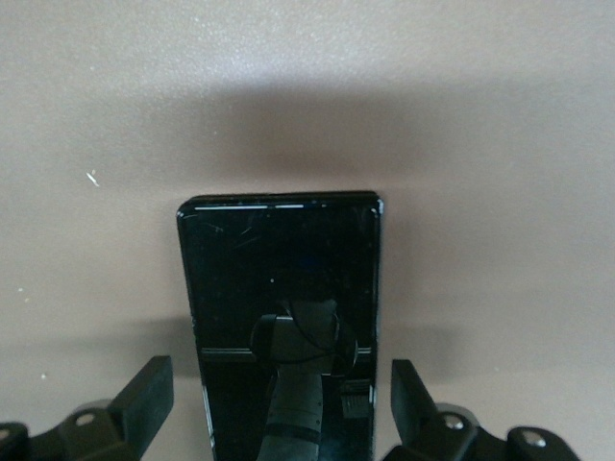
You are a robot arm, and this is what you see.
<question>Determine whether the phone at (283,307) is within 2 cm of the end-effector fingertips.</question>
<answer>No</answer>
